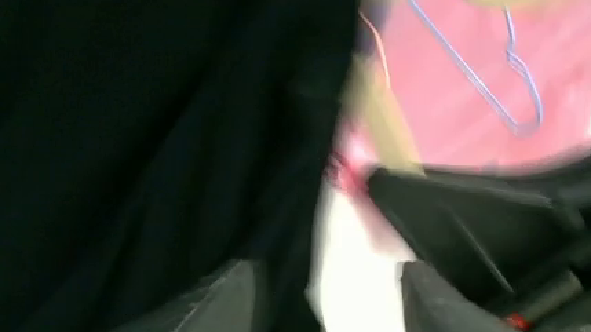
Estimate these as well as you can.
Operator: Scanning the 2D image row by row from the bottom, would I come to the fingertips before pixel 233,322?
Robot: No.
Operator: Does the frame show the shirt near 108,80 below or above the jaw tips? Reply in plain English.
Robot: The shirt near 108,80 appears above the jaw tips in the frame.
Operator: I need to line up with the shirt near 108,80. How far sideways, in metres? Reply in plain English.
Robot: For the fingers to line up with the shirt near 108,80, the hand should shift 0.077 metres to the left.
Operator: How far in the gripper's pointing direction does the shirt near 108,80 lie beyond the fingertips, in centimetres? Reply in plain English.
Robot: For the fingertips to be even with the shirt near 108,80, the arm must advance 7.2 centimetres.
